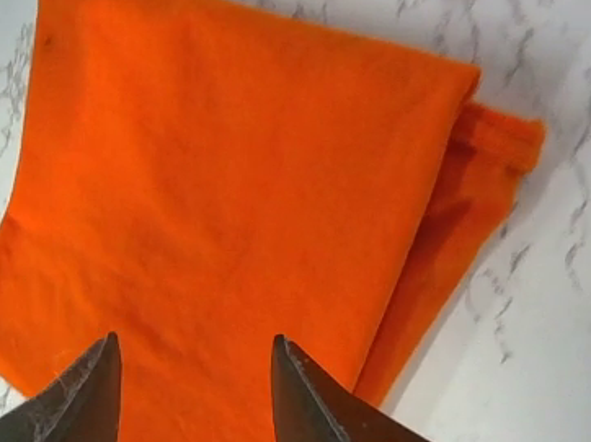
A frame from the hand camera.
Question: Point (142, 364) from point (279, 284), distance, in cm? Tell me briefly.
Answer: The distance is about 7.3 cm.

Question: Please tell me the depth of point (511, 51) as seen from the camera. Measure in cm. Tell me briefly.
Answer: Looks like 23.1 cm.

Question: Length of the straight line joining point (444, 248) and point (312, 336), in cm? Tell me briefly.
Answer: Around 5.4 cm.

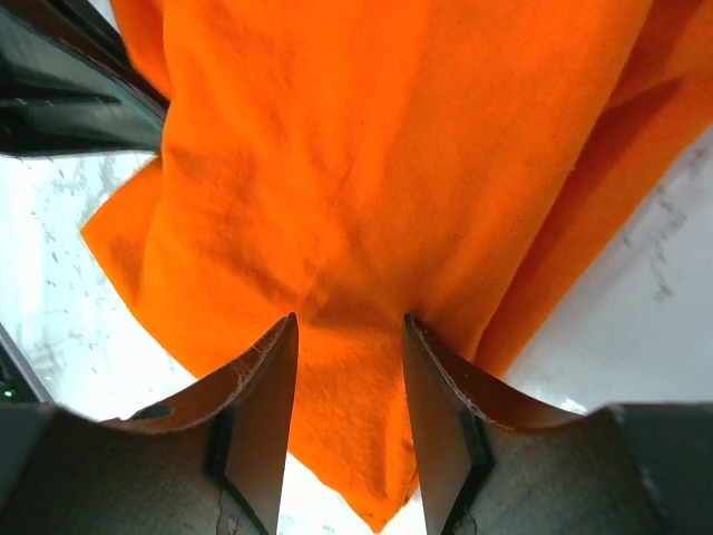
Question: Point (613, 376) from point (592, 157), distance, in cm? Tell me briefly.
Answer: The distance is about 6.2 cm.

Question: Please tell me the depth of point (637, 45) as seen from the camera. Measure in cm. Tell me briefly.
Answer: Looks like 10.1 cm.

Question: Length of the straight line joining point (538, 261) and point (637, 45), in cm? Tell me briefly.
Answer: Around 5.7 cm.

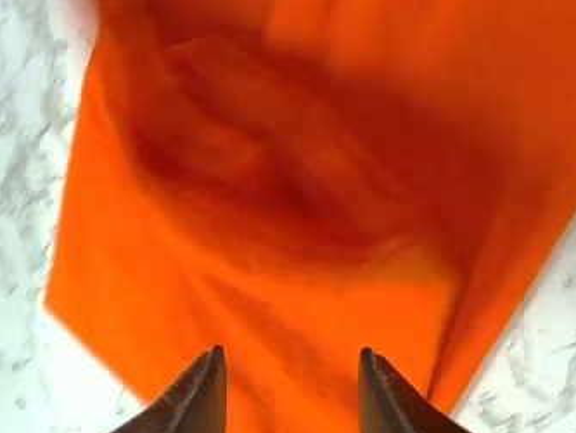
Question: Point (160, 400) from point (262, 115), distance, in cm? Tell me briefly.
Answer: The distance is about 12.9 cm.

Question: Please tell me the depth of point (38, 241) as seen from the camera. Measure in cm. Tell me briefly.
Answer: Looks like 35.6 cm.

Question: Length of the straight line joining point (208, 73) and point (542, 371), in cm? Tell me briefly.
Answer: Around 14.5 cm.

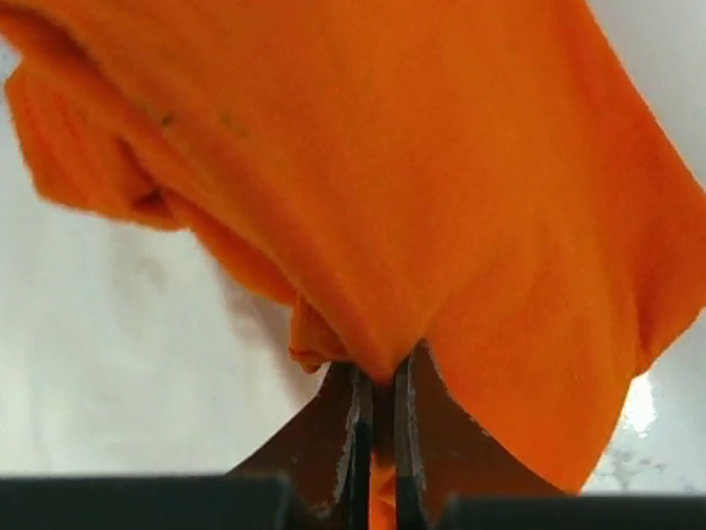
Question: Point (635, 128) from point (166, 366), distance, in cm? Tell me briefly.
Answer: The distance is about 20.8 cm.

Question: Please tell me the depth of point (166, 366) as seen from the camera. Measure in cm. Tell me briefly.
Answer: Looks like 28.4 cm.

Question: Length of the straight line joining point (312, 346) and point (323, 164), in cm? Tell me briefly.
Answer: Around 3.4 cm.

